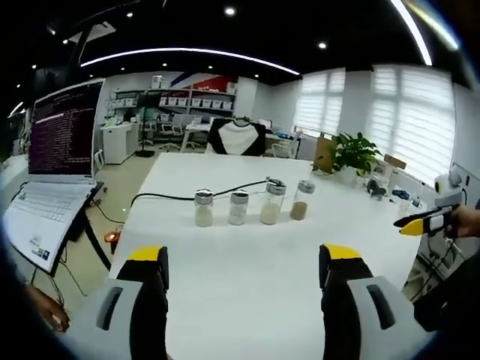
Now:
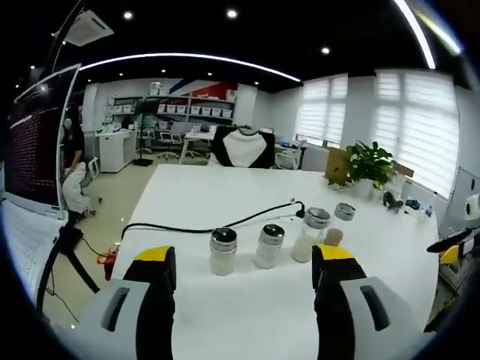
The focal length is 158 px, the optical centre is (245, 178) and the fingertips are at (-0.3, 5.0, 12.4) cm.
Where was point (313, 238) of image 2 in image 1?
[277, 206]
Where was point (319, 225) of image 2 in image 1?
[278, 192]
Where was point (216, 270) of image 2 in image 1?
[200, 223]
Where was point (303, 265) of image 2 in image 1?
[268, 226]
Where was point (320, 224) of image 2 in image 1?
[278, 191]
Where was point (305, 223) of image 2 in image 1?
[268, 192]
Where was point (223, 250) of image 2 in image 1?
[203, 205]
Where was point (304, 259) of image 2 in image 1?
[269, 222]
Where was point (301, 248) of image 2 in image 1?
[267, 213]
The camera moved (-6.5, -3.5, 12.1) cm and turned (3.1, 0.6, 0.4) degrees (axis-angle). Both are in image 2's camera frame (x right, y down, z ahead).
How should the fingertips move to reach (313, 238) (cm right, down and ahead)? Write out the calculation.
In image 1: (277, 206)
Lens distortion: too large to triangulate
Depth ≈ 28.6 cm
Right of the camera ≈ 14.0 cm
Down from the camera ≈ 12.4 cm
Offset = (right, down, depth) - fingertips = (14.0, 12.4, 28.6) - (-0.3, 5.0, 12.4) = (14.3, 7.4, 16.2) cm
Between the fingers? no
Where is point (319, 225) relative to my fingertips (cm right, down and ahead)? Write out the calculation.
In image 1: (278, 192)
Lens distortion: too large to triangulate
Depth ≈ 27.4 cm
Right of the camera ≈ 14.6 cm
Down from the camera ≈ 9.2 cm
Offset = (right, down, depth) - fingertips = (14.6, 9.2, 27.4) - (-0.3, 5.0, 12.4) = (14.9, 4.2, 15.0) cm
Between the fingers? no
